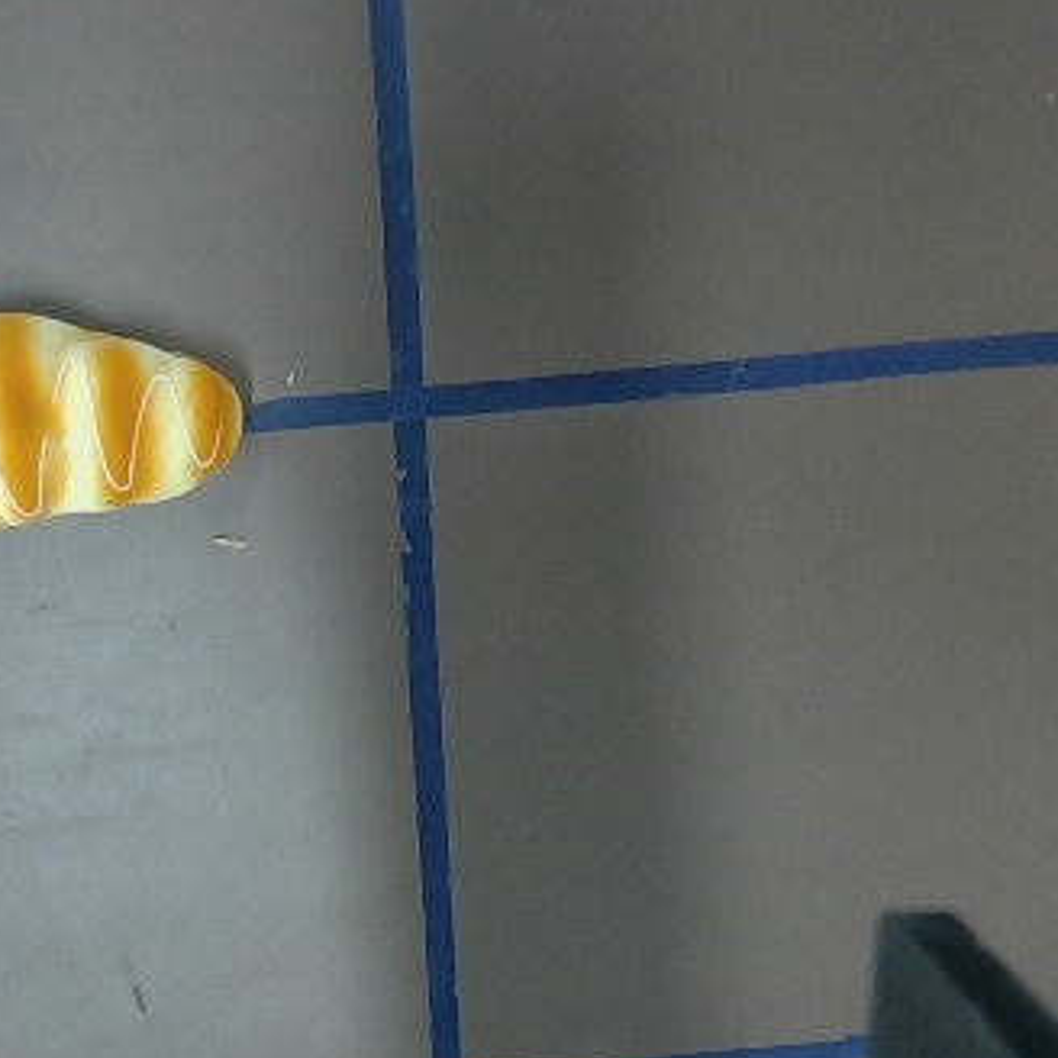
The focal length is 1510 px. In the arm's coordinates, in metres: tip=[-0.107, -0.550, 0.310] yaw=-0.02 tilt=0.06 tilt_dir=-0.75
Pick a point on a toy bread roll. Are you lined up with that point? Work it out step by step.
Toy bread roll: pixel (1, 420)
Where the gripper would land: (327, 459)
Error right in the picture ≈ -0.092 m
Error up in the picture ≈ 0.018 m
Picture right, in the arm's axes = (cos(yaw), sin(yaw)) = (cos(-0.02), sin(-0.02)) = (1.000, -0.020)
Picture up, in the arm's axes = (-sin(yaw), cos(yaw)) = (0.020, 1.000)
Move = error right × picture right + error up × picture up = -0.092 × (1.000, -0.020) + 0.018 × (0.020, 1.000) = (-0.092, 0.020) m
Target = tip + move = (-0.107, -0.550) + (-0.092, 0.020) = (-0.199, -0.530) m
Distance to move = √((-0.092)² + 0.020²) = 0.094 m
Lined up (within 0.02 m)? 0.094 ≥ 0.02, so no
